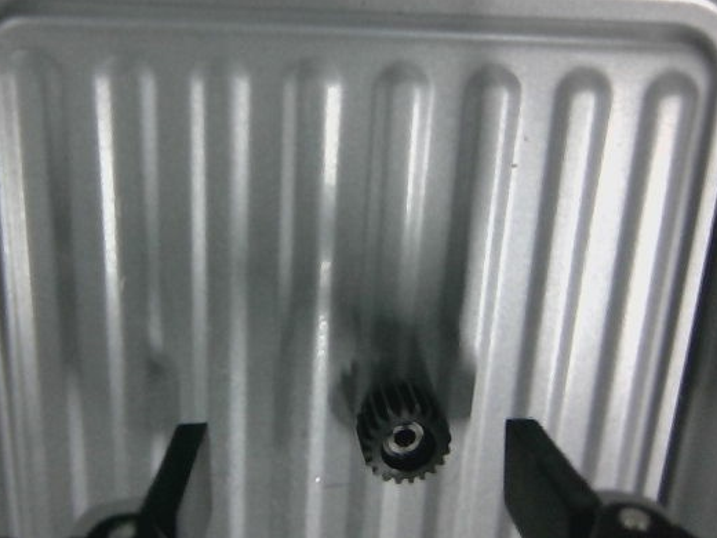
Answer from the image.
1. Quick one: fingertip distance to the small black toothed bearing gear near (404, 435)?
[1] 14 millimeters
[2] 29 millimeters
[1] 14 millimeters
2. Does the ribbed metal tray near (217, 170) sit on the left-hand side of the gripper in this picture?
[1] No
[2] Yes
[2] Yes
